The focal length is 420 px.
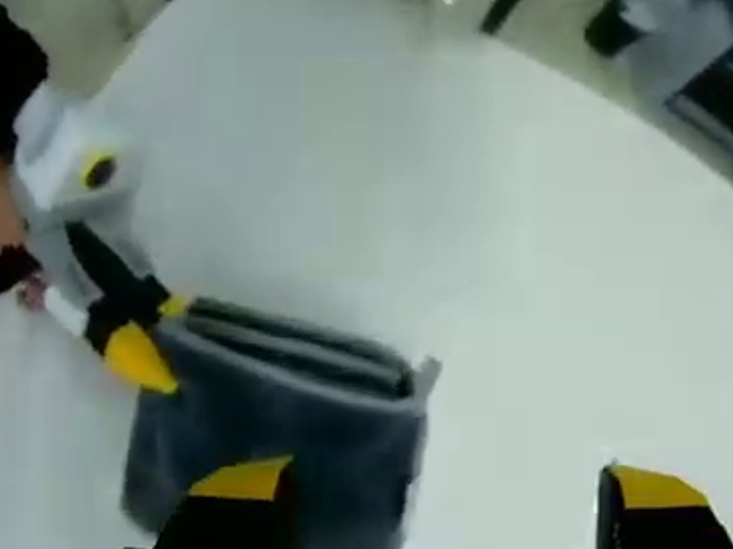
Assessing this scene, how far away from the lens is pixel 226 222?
1.088 ft

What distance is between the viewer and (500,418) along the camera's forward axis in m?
0.33

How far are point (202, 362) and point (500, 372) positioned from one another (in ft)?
0.79

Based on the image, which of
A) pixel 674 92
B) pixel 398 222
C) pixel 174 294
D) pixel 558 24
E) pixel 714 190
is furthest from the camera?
pixel 558 24

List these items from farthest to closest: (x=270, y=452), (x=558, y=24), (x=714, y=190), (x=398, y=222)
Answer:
(x=558, y=24)
(x=714, y=190)
(x=398, y=222)
(x=270, y=452)

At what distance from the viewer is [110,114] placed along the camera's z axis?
33.7 cm

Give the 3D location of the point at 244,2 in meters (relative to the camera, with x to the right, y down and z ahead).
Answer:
(-0.156, -0.313, 0.409)

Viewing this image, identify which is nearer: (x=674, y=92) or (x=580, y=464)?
(x=580, y=464)

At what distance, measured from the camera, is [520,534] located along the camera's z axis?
0.974 ft

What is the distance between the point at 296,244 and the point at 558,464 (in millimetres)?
297

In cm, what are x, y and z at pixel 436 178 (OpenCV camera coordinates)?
(6.4, -9.0, 38.5)

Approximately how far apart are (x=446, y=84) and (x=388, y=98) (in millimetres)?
75

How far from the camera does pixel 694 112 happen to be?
5.159 ft

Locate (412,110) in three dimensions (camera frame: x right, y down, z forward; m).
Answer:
(0.043, -0.166, 0.404)

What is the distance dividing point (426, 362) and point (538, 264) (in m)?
0.15

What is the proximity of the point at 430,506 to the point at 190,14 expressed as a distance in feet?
1.80

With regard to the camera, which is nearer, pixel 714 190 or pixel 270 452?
pixel 270 452

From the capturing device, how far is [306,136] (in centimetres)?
37.1

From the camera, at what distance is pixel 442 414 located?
32.0cm

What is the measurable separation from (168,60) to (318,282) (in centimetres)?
28.6

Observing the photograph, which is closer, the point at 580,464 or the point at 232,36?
the point at 580,464

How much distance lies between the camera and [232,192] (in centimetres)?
34.1

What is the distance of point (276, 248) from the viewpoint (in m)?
0.33
